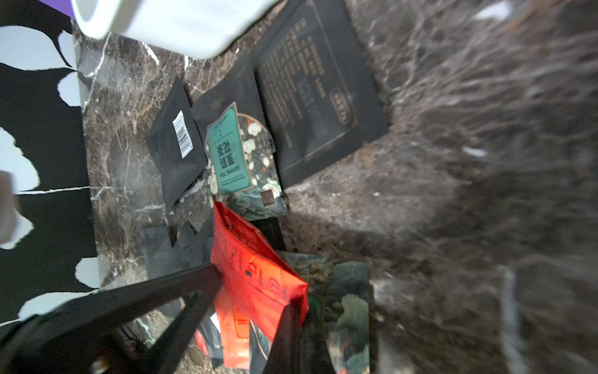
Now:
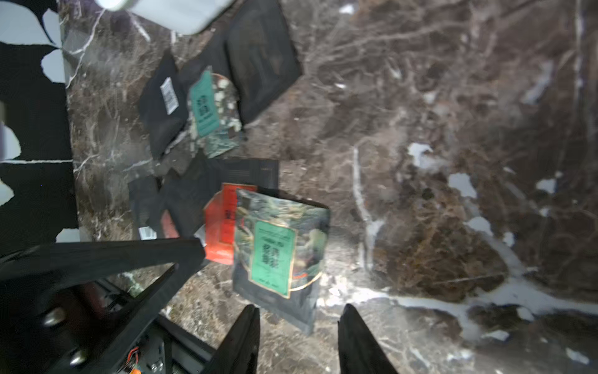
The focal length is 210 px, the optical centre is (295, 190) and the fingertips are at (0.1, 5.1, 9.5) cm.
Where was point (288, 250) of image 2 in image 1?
out of view
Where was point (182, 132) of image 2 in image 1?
[200, 181]
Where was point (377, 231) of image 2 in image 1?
out of view
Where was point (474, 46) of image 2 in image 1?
out of view
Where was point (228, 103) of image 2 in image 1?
[262, 157]
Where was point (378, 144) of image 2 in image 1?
[575, 278]
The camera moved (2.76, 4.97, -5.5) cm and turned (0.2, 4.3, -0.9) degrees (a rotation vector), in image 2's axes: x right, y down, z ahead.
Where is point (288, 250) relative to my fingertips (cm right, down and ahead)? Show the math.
In image 1: out of view, so can't triangulate
Estimated depth ≈ 15.1 cm
Right of the camera ≈ -0.5 cm
Down from the camera ≈ 4.0 cm
From the fingertips = (right, down, depth) - fingertips = (-0.5, 4.0, 15.1) - (0.1, 5.1, 9.5) = (-0.6, -1.1, 5.6) cm
Between the fingers? no
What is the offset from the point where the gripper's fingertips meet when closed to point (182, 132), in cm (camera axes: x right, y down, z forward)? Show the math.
In image 1: (200, 181)
Lens distortion: small, but non-square pixels can throw off triangulation
Estimated depth ≈ 22.4 cm
Right of the camera ≈ -12.1 cm
Down from the camera ≈ -5.8 cm
From the fingertips = (right, down, depth) - fingertips = (-12.1, -5.8, 22.4) - (0.1, 5.1, 9.5) = (-12.2, -10.9, 12.9) cm
Between the fingers? no
